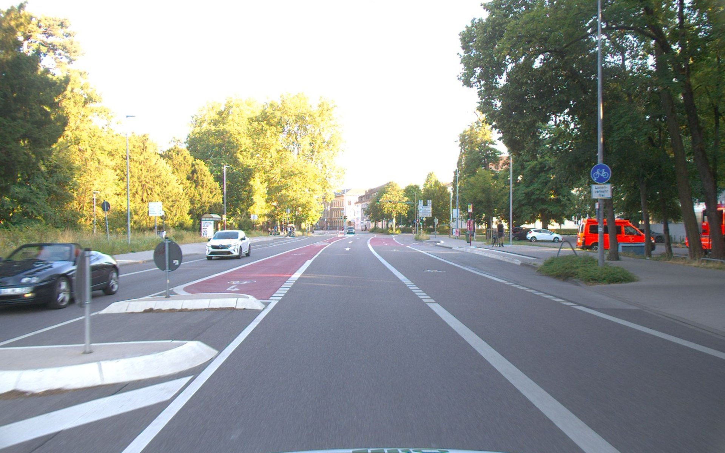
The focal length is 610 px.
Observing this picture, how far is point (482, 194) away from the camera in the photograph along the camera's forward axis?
53.2 meters

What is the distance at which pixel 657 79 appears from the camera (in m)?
21.3

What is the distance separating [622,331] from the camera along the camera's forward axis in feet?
31.1

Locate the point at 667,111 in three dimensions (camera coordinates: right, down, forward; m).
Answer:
(13.71, -4.88, 27.96)

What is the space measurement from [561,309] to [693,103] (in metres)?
22.2

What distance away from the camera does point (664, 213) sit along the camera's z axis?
3032cm

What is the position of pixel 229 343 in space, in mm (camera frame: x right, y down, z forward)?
(-1812, 1507, 7977)

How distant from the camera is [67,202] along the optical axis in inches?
2072

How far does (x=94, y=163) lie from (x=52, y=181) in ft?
15.4

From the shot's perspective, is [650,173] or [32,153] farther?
[650,173]

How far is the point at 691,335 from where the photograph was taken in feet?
30.3

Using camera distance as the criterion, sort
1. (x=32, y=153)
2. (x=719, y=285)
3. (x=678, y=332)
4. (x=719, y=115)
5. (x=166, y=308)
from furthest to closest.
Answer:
(x=719, y=115)
(x=32, y=153)
(x=719, y=285)
(x=166, y=308)
(x=678, y=332)

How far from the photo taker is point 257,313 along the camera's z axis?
10.9 meters

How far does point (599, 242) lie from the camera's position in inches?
1575

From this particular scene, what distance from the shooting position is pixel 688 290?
1493 cm

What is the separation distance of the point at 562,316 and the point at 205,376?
7.05 m

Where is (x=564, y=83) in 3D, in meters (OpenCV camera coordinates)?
(8.89, -6.01, 27.67)

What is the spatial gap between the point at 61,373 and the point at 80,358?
64 cm

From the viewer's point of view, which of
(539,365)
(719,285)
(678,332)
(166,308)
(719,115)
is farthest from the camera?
(719,115)

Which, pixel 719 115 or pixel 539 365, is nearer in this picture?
pixel 539 365

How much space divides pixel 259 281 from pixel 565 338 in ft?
34.9

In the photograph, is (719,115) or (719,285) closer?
(719,285)

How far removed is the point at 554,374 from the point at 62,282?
10048 millimetres
